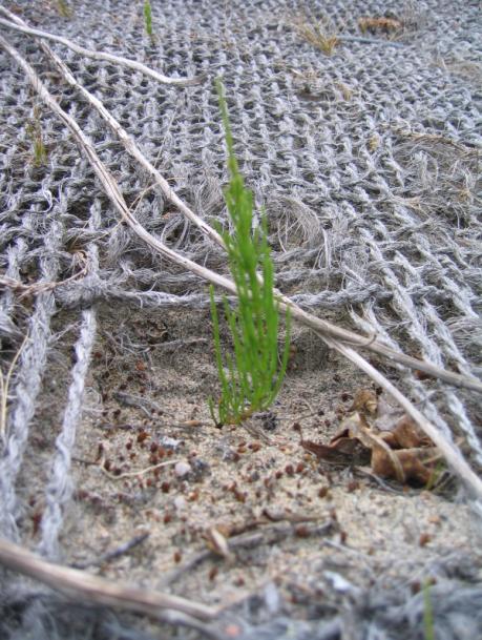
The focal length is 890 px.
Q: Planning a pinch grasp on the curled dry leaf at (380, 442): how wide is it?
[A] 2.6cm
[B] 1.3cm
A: A
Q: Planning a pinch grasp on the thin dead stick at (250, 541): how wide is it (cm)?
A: 0.5cm
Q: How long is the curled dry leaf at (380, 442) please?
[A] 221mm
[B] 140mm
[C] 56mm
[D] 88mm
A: C
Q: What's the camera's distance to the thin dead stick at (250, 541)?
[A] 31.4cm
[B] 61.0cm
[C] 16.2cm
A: A
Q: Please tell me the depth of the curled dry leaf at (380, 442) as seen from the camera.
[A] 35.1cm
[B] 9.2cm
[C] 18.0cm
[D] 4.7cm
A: A
